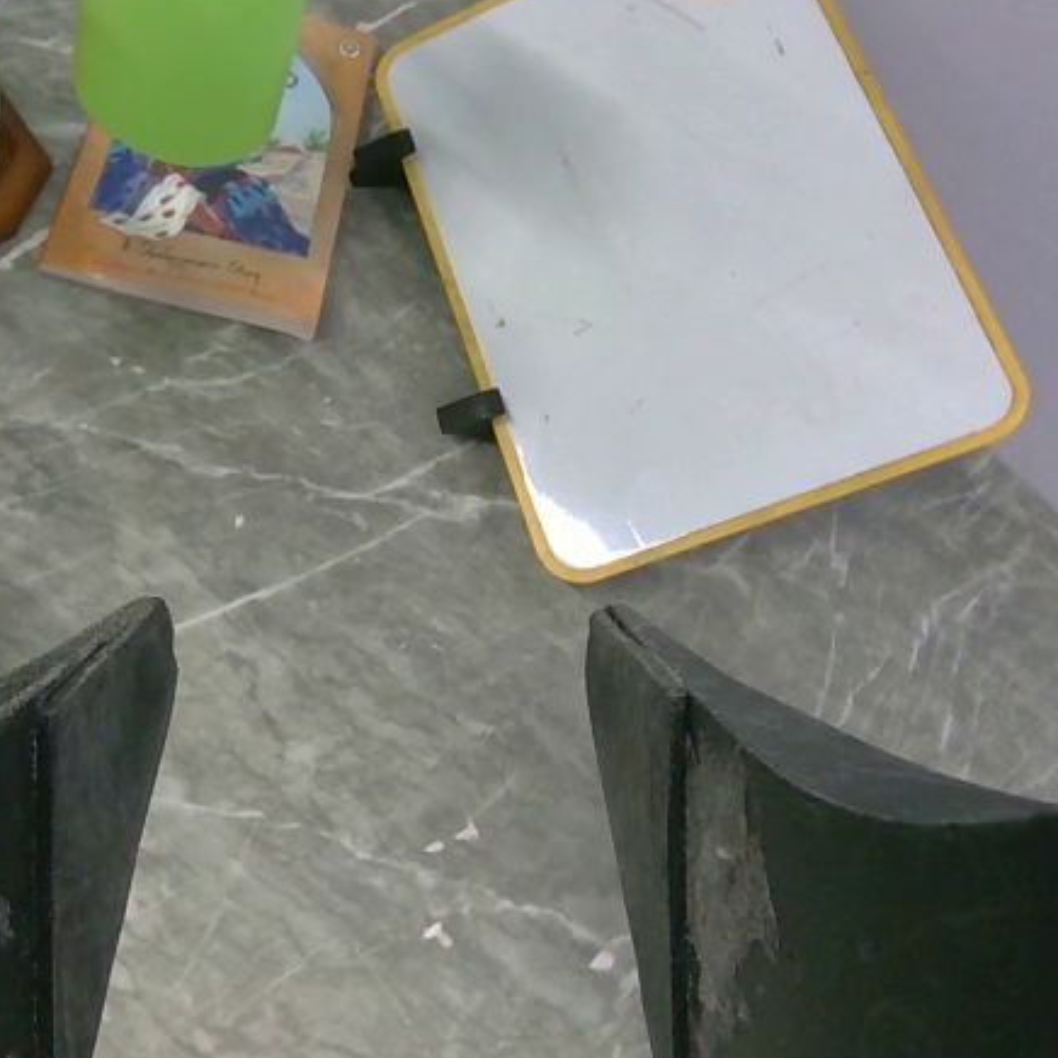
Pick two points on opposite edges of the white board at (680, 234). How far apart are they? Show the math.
Physical span ≈ 20.8 cm
Edge pixels: (459, 312), (908, 154)
Apparent span = √((908 - 459)² + (312 - 154)²) = 476 px
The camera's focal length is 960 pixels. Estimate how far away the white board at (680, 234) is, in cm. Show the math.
Distance = focal length · physical span / apparent span = 960 · 20.8 / 476 = 41.9 cm
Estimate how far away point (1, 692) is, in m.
0.102
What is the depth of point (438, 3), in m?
0.567
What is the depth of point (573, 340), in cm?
44.2
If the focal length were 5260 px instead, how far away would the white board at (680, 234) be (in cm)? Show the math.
Distance = focal length · physical span / apparent span = 5260 · 20.8 / 476 = 229.8 cm
